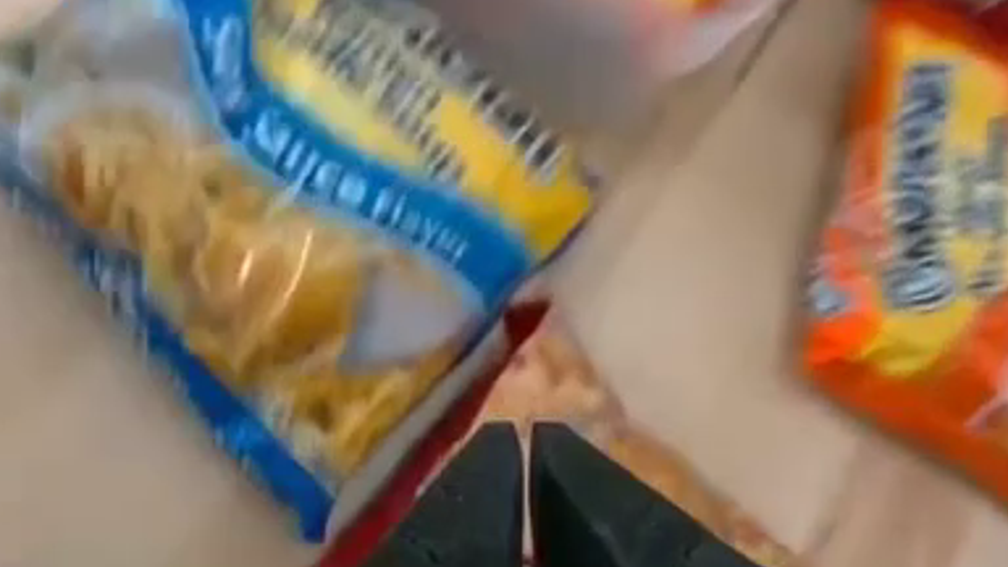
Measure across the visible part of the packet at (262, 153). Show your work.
True size ≈ 9.9 cm
Edge pixels: (109, 295), (420, 9)
Size in the image = √((420 − 109)² + (295 − 9)²) = 423 px
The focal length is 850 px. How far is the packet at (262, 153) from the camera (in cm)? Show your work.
Distance from the camera = focal length × true size / size in the image = 850 × 9.9 / 423 = 19.9 cm
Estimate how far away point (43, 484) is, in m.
0.18
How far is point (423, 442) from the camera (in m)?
0.20
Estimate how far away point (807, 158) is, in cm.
26.9
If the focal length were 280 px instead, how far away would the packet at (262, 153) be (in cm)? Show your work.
Distance from the camera = focal length × true size / size in the image = 280 × 9.9 / 423 = 6.6 cm
